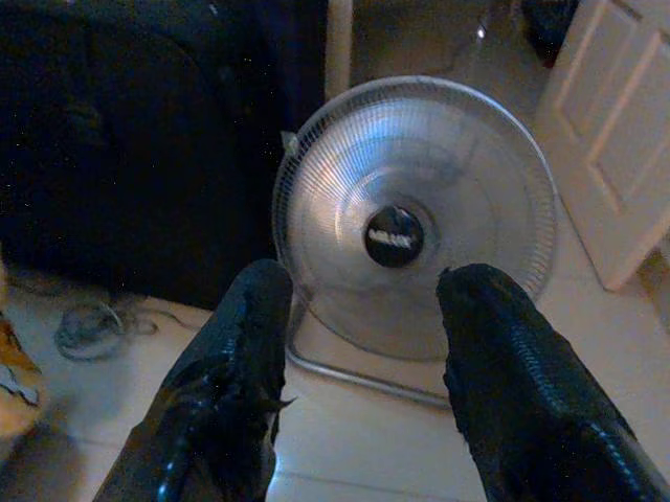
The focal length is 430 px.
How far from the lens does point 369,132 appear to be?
0.610 meters

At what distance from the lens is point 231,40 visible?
1.868 ft

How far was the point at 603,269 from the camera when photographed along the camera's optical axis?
0.893 meters

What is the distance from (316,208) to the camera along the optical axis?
66.6 centimetres

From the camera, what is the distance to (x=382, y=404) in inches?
28.75

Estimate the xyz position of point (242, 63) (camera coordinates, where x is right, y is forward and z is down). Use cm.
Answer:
(-12.9, 58.6, -25.4)

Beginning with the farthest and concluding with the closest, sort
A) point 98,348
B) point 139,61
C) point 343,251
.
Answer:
point 98,348
point 343,251
point 139,61

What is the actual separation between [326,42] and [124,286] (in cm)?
74.6

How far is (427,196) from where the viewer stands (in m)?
0.598

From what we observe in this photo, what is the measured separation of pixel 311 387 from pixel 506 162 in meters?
0.493

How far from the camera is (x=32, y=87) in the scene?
1.874ft

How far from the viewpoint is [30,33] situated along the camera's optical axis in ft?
1.724

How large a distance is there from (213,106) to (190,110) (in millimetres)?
31

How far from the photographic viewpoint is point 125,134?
59.1cm

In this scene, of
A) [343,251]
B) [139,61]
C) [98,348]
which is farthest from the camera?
[98,348]

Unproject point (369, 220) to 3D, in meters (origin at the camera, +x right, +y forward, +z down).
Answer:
(0.049, 0.621, -0.038)

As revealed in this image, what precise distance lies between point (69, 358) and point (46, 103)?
48.4cm

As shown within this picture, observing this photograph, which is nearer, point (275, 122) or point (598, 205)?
point (275, 122)

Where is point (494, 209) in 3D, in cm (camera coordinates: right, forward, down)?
(21.6, 57.6, -5.0)

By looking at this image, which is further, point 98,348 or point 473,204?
point 98,348

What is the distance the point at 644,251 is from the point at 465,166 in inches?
19.58

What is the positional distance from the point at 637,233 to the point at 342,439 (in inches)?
26.43
